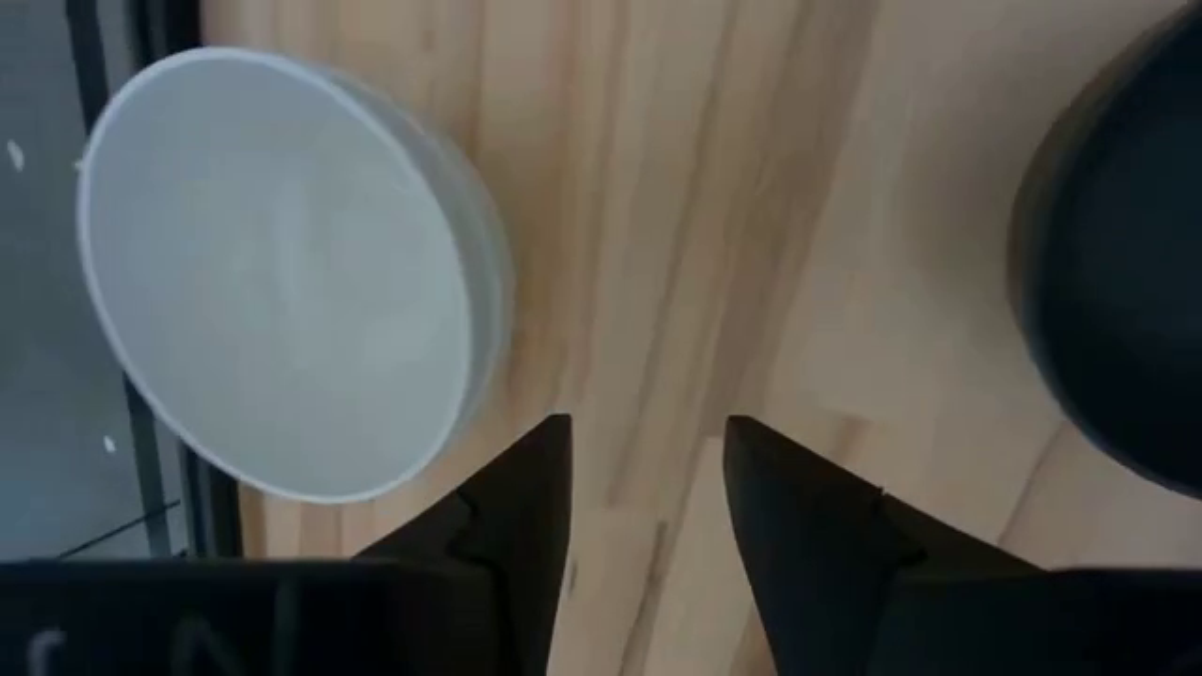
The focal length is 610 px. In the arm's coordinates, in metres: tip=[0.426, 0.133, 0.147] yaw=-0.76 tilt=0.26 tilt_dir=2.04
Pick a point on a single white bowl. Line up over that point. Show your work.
Single white bowl: pixel (282, 282)
Spot straight below the gripper: (719, 297)
Gap right in the picture ~ -0.173 m
Gap up in the picture ~ 0.008 m
Picture right, in the arm's axes = (cos(yaw), sin(yaw)) = (cos(-0.76), sin(-0.76)) = (0.725, -0.689)
Picture up, in the arm's axes = (-sin(yaw), cos(yaw)) = (0.689, 0.725)
Move = gap right * picture right + gap up * picture up = -0.173 * (0.725, -0.689) + 0.008 * (0.689, 0.725) = (-0.120, 0.125) m
Goal = tip + move = (0.426, 0.133) + (-0.120, 0.125) = (0.306, 0.258) m
Distance to move = sqrt((-0.120)**2 + 0.125**2) = 0.173 m
Lined up already (within 0.02 m)? 0.173 >= 0.02, so no
